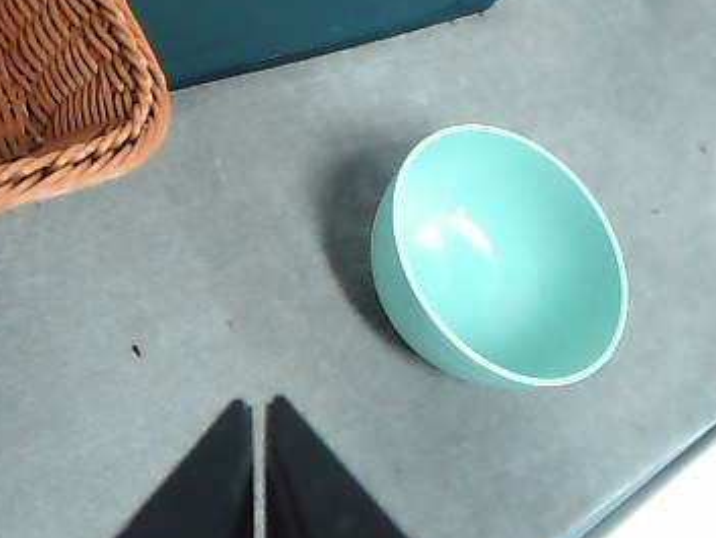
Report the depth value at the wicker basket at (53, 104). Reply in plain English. The estimated depth of the wicker basket at (53, 104) from the camera is 358 mm.
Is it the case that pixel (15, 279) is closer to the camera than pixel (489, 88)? yes
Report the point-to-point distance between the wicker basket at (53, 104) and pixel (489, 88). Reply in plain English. The vector from the wicker basket at (53, 104) to pixel (489, 88) has a length of 257 mm.
